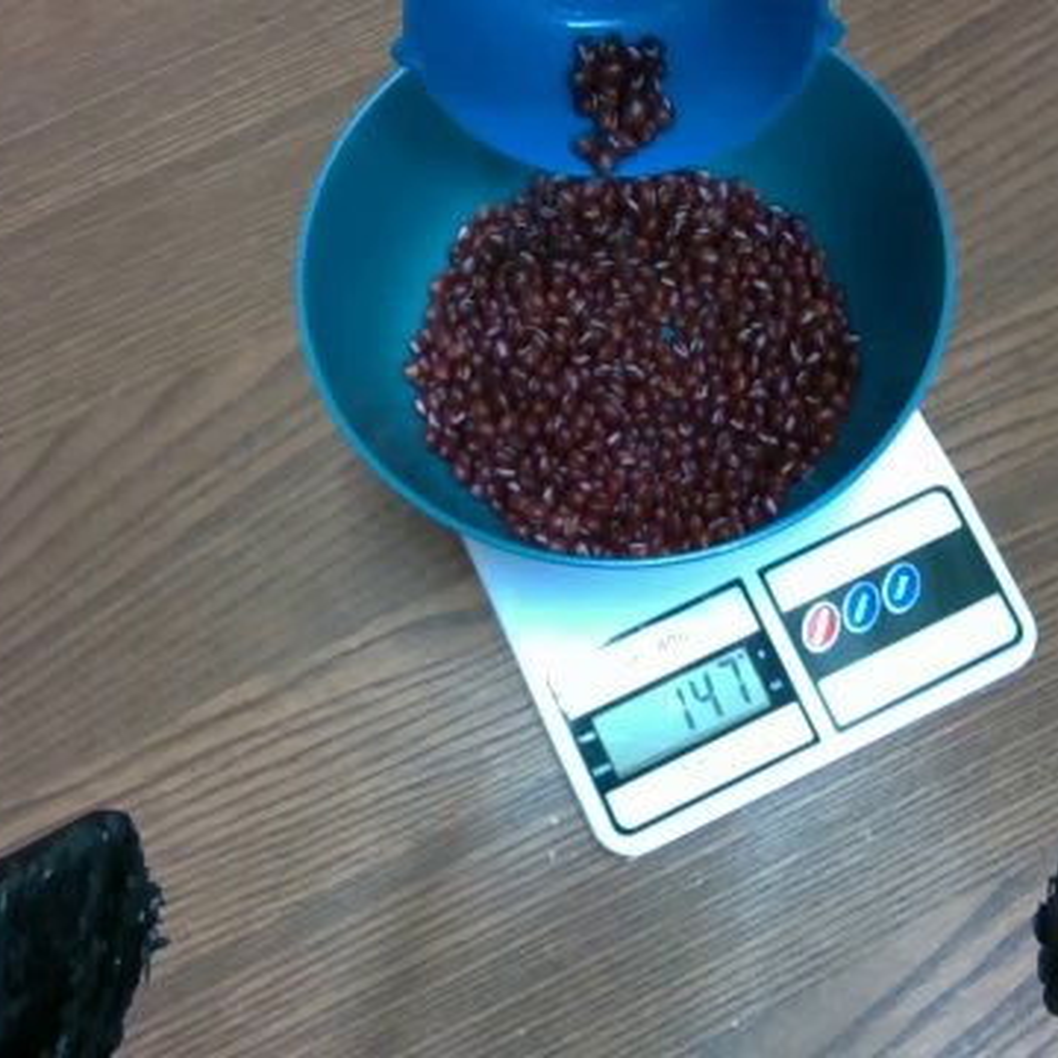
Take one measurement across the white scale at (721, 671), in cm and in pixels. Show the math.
Physical size ≈ 15.0 cm
Edges: (539, 707), (970, 511)
Apparent size = √((970 - 539)² + (707 - 511)²) = 473 px
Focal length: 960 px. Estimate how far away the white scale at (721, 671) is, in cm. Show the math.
Distance = focal length × physical size / apparent size = 960 × 15.0 / 473 = 30.4 cm
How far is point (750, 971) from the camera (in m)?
0.29
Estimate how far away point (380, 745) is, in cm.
31.0
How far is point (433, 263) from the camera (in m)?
0.30
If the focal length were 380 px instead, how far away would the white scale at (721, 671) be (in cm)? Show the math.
Distance = focal length × physical size / apparent size = 380 × 15.0 / 473 = 12.1 cm
